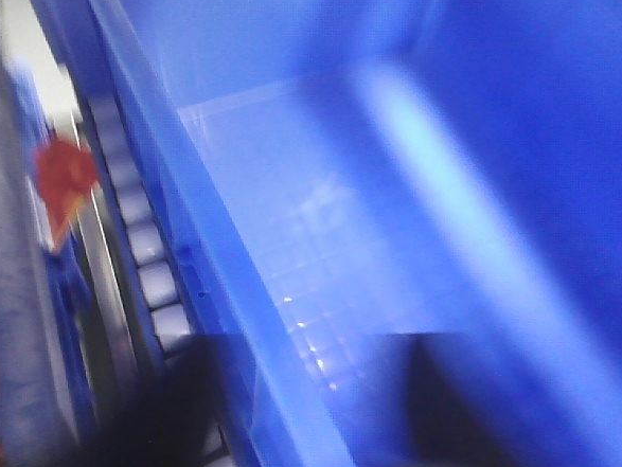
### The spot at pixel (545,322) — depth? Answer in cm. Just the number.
36.0

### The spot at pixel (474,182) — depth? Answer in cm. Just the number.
43.1

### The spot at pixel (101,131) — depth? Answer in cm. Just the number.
42.6

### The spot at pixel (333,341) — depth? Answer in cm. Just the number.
34.6

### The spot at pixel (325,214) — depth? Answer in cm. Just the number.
40.0

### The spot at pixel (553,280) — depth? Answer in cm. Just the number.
38.0

